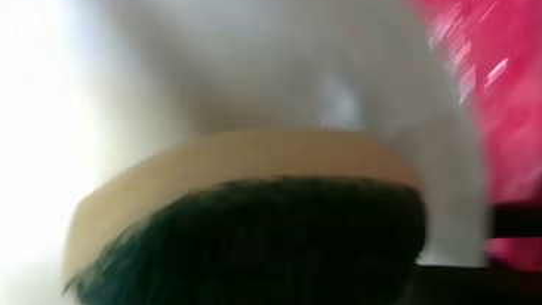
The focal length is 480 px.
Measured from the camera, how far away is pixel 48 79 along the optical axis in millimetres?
89

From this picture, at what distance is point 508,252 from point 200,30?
134 millimetres

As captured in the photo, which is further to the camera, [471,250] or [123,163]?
[471,250]

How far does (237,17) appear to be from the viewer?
4.02 inches

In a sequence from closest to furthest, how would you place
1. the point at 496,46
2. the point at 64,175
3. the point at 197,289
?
1. the point at 197,289
2. the point at 64,175
3. the point at 496,46

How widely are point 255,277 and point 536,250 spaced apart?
5.71 inches

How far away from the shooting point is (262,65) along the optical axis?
10.7cm

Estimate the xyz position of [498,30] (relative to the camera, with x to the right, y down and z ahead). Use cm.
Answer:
(6.4, -3.4, 13.8)

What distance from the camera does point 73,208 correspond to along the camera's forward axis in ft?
0.315

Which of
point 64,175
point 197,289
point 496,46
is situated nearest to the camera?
point 197,289

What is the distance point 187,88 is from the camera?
0.100 meters

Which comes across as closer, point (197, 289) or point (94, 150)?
point (197, 289)

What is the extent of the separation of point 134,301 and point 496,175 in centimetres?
12.4

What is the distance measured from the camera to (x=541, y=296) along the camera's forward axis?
0.087 m

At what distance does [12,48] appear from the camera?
0.085 metres

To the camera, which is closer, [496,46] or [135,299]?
[135,299]

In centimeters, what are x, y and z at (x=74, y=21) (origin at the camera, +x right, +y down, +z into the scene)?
(-3.5, -2.3, 8.9)

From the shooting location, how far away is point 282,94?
109 mm

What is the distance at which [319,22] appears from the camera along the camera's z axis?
0.365 feet

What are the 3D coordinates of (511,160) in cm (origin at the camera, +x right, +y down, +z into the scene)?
(7.9, 0.3, 15.5)

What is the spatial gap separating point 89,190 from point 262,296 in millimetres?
45

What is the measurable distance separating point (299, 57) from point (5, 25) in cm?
5.8
